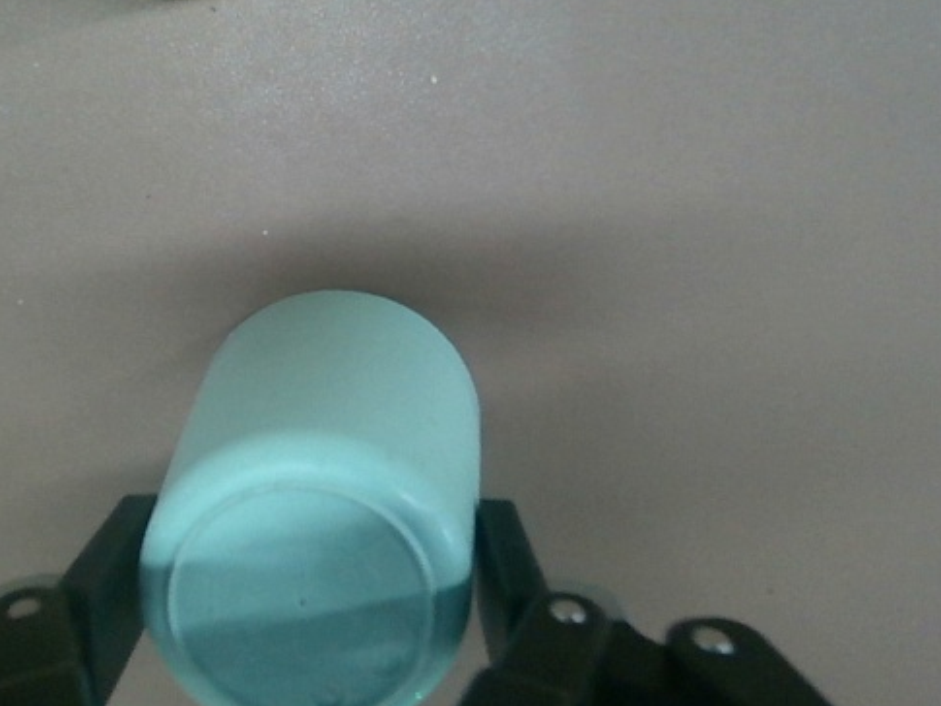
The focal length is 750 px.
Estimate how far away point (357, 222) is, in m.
0.194
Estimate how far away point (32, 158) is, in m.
0.195
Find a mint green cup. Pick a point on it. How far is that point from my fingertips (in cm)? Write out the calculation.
Where the fingertips would meet: at (324, 534), depth ≈ 16.4 cm
Mint green cup: at (305, 553), depth ≈ 12.2 cm
Forward = object depth − fingertip depth = 12.2 − 16.4 = -4.2 cm
Right of the fingertips ≈ 0.0 cm
Down from the fingertips ≈ -1.2 cm
Straight-line distance = √(forward² + right² + down²) = √((-4.2)² + 0.0² + (-1.2)²) = 4.4 cm
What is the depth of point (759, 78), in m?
0.187
